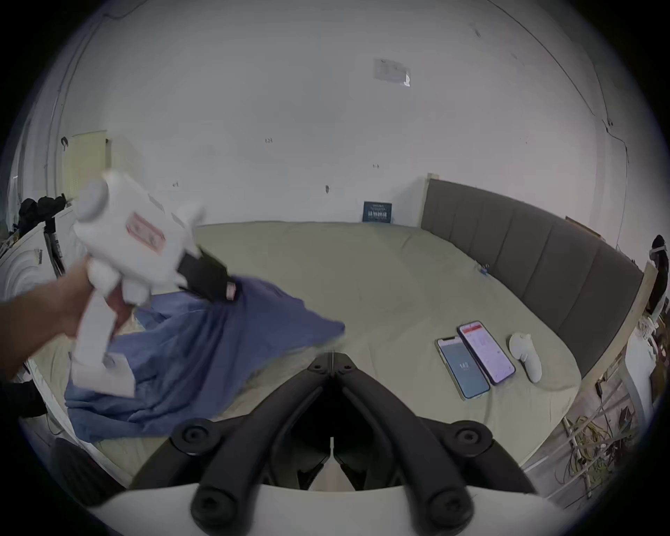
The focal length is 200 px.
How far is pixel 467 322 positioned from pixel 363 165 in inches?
37.98

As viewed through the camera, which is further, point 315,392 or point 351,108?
point 351,108

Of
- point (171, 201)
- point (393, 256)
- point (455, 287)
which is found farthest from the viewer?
point (171, 201)

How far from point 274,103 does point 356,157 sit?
56.9cm

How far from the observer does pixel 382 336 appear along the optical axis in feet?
1.23

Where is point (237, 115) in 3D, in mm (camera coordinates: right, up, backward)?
(-544, 853, -799)

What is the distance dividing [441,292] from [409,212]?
0.82 meters

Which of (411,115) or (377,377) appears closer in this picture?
(377,377)

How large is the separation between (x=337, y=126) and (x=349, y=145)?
129mm

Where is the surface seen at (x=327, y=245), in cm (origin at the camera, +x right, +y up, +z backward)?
(-3.1, 9.0, -76.3)

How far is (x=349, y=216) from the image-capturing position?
115.8 cm

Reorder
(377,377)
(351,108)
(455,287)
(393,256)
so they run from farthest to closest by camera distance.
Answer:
(351,108) → (393,256) → (455,287) → (377,377)

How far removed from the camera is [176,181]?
909 millimetres

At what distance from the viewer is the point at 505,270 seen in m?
0.49

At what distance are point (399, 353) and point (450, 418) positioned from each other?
0.509 feet

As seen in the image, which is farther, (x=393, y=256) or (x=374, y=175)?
(x=374, y=175)

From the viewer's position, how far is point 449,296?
1.586ft

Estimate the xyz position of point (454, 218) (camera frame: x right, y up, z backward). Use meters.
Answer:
(0.548, 0.227, -0.787)

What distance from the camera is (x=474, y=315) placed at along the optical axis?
413 millimetres

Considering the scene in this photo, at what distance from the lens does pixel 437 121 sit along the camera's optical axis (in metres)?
0.91

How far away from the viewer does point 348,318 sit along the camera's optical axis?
41.3 cm

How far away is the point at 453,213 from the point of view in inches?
31.33

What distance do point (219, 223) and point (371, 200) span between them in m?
0.91
